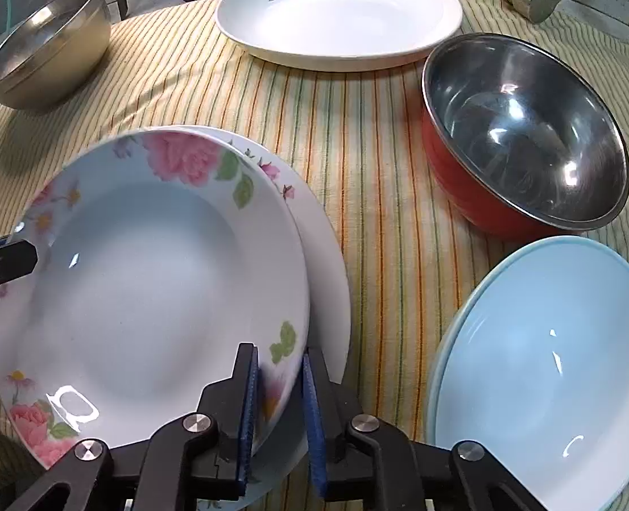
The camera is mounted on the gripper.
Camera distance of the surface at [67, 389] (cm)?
Roughly 14.1 cm

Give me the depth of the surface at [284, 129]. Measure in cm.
Roughly 19.7 cm

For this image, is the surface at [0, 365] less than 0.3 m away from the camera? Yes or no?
Yes

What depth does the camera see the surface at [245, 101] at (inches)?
Roughly 8.1 in

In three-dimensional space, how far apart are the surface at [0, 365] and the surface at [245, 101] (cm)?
Roughly 21.6 cm

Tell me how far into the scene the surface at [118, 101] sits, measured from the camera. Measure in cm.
Roughly 22.2 cm

